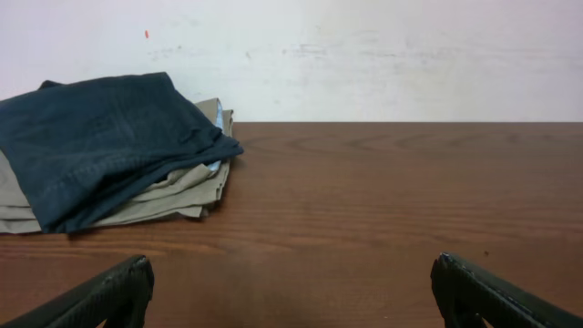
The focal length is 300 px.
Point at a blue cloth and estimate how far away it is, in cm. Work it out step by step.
Position in the image: (97, 135)
Endpoints: (16, 177), (183, 97)
Apparent size = √((183 - 16)² + (177 - 97)²) = 185 px
Physical size ≈ 24.7 cm
Depth = focal length × physical size / apparent size = 300 × 24.7 / 185 = 40.1 cm
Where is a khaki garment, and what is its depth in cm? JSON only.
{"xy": [189, 190], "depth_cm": 35.7}
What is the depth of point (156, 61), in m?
0.54
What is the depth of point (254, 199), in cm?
39.7
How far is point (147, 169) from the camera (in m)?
0.34
